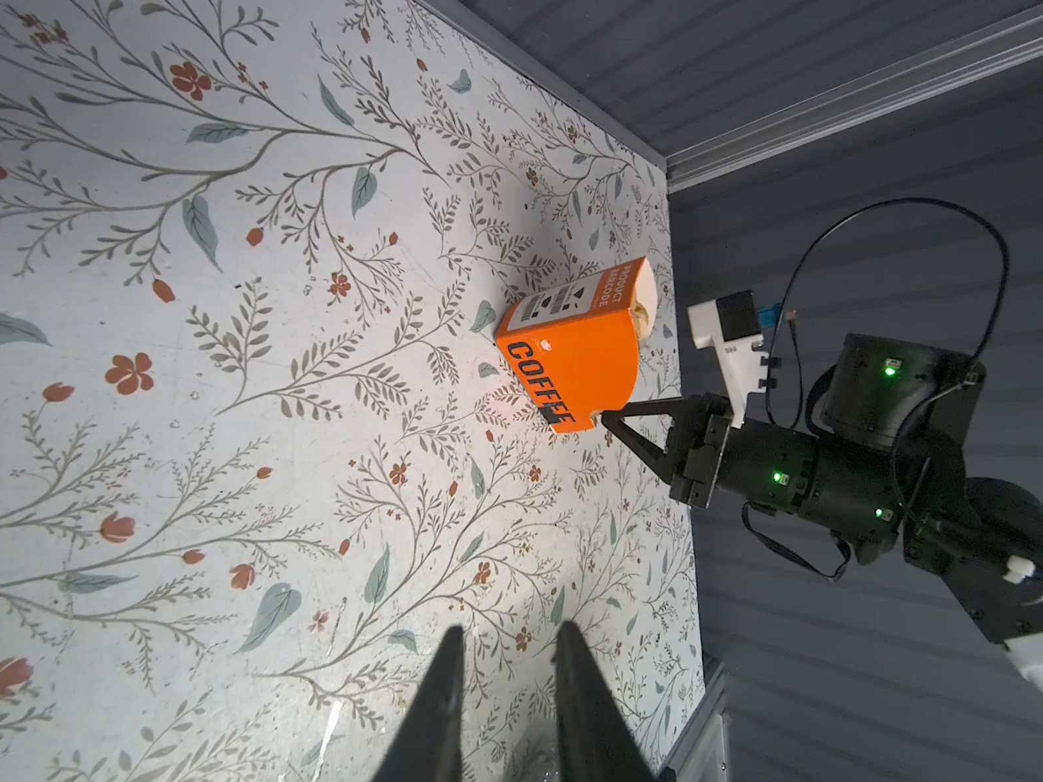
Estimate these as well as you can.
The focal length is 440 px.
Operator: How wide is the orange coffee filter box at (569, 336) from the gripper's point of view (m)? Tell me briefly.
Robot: Edge to edge, the orange coffee filter box at (569, 336) spans 0.108 metres.
